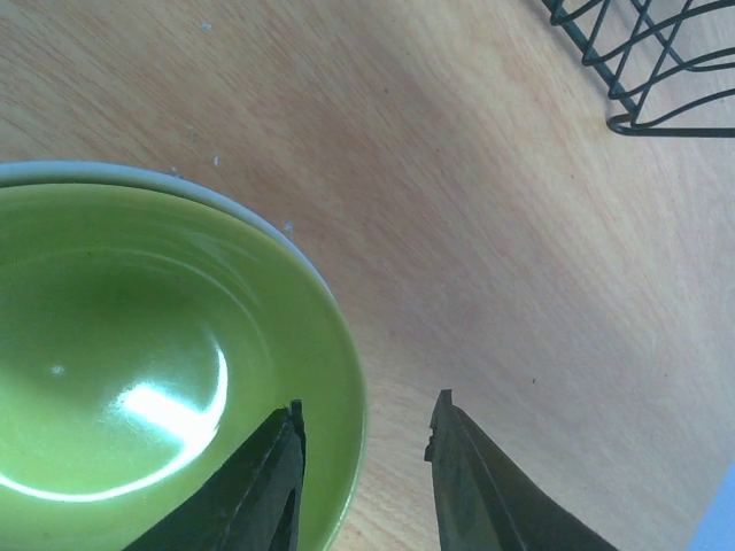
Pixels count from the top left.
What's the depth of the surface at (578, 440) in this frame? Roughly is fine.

Approx. 31 centimetres.

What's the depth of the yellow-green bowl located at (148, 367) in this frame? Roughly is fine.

Approx. 14 centimetres.

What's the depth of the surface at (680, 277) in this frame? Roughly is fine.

Approx. 34 centimetres.

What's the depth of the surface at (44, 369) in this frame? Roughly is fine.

Approx. 13 centimetres.

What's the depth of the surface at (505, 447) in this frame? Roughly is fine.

Approx. 27 centimetres.

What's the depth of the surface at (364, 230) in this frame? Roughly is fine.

Approx. 18 centimetres.

